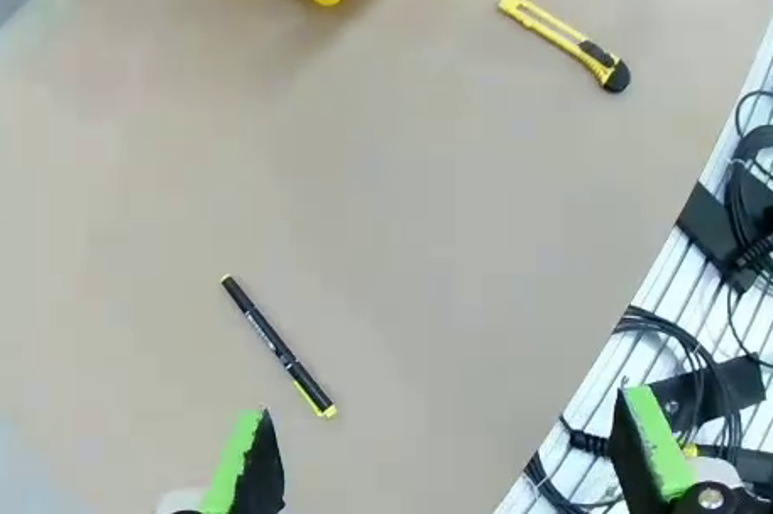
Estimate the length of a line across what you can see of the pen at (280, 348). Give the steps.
Actual size ~ 13.3 cm
Edges: (228, 276), (331, 417)
Size in pixels = sqrt((331 - 228)**2 + (417 - 276)**2) = 175 px
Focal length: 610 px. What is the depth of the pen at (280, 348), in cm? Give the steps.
Depth = focal length * actual size / size in pixels = 610 * 13.3 / 175 = 46.4 cm
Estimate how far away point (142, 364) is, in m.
0.44
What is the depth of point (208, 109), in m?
0.51
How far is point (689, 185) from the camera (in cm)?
52.2
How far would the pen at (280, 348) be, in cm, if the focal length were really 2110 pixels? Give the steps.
Depth = focal length * actual size / size in pixels = 2110 * 13.3 / 175 = 160.4 cm
